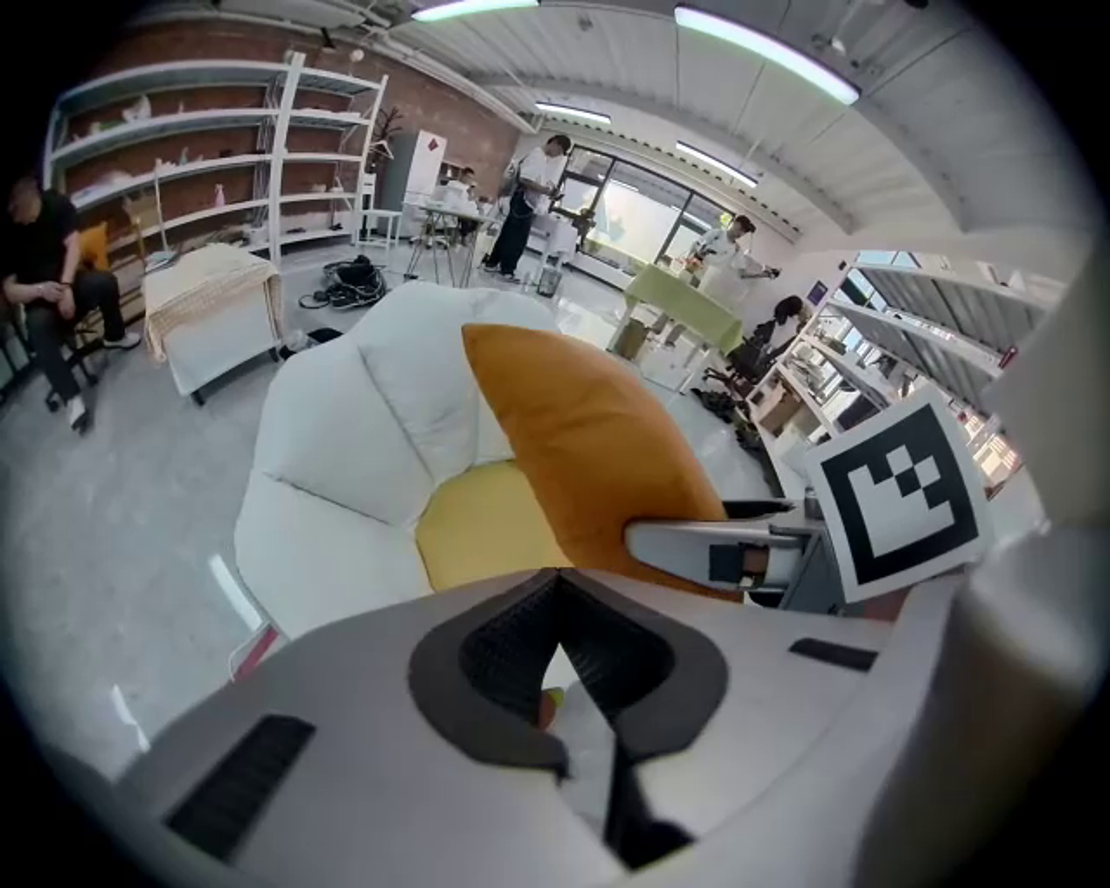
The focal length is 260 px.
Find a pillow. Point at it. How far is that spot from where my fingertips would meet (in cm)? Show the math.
Where the fingertips would meet: at (573, 562), depth ≈ 11.0 cm
Pillow: at (602, 458), depth ≈ 17.5 cm
Forward = object depth − fingertip depth = 17.5 − 11.0 = 6.5 cm
Right of the fingertips ≈ 2.4 cm
Down from the fingertips ≈ -4.2 cm
Straight-line distance = √(forward² + right² + down²) = √(6.5² + 2.4² + (-4.2)²) = 8.1 cm
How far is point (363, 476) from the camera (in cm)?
36.6
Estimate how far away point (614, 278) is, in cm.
485.4
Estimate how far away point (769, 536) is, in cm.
9.5
